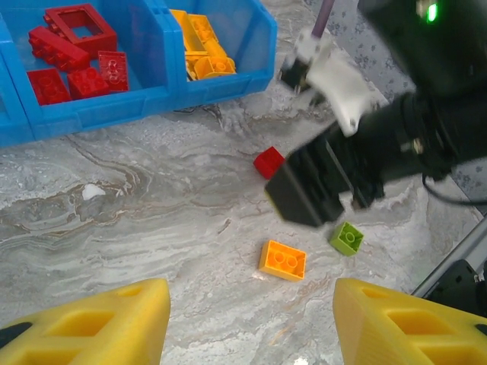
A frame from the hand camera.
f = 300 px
Someone named the side of the red lego seen at (56, 51) that the lime green lego brick seen at (347, 239) is on and got it right. Which side did they name, right or left?
right
If a right-to-left scan line sweeps across the photo, does it pass the gripper before or after the lime green lego brick seen at (347, 239)?
after
Placing a thin print of this photo face down on a lightbox and looking down through the paper, which side would the red lego seen at (56, 51) appear on: left or right?
right
Scanning the photo bottom row first and moving up, which gets encountered earlier, the red lego seen at (56, 51) or the lime green lego brick seen at (347, 239)?
the lime green lego brick
